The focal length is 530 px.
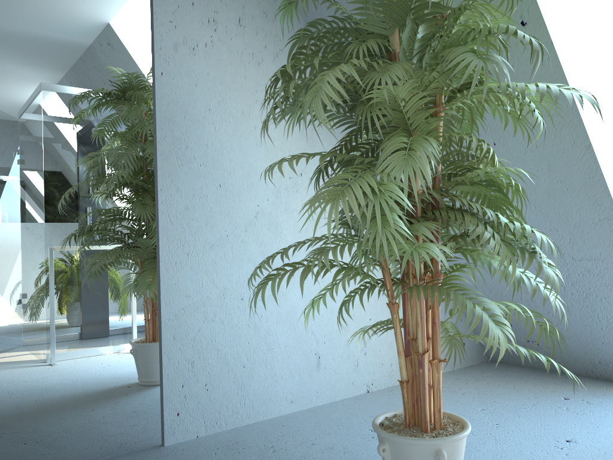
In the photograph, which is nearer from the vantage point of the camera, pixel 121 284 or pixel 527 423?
pixel 121 284

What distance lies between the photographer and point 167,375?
2185 millimetres

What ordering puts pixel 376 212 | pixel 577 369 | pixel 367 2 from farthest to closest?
pixel 577 369 → pixel 367 2 → pixel 376 212

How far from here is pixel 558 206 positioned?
2.43m

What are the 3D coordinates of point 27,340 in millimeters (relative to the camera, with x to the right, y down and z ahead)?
(-997, 394, 1896)

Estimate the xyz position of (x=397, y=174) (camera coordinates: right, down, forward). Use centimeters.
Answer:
(22, -13, 126)

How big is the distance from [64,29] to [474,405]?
7.95 feet

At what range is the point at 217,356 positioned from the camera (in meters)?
2.33

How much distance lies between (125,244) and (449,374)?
2066mm

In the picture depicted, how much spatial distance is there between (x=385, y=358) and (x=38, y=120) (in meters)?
2.06

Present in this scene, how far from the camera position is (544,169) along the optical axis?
2.35 meters

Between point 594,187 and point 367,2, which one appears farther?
point 594,187

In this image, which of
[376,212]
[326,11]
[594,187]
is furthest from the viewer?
[326,11]

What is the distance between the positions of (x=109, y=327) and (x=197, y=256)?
45 centimetres

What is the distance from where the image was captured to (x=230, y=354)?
7.75ft

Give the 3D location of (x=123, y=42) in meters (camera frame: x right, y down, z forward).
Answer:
(-0.74, -0.76, 2.16)

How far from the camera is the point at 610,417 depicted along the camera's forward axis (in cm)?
232

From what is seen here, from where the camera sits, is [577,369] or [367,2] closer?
[367,2]

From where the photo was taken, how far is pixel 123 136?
2138 millimetres

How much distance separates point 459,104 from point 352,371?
5.47ft

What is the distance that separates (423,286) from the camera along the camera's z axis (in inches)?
56.3

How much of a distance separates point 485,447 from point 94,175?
6.02 ft

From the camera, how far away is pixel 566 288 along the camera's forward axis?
8.85ft
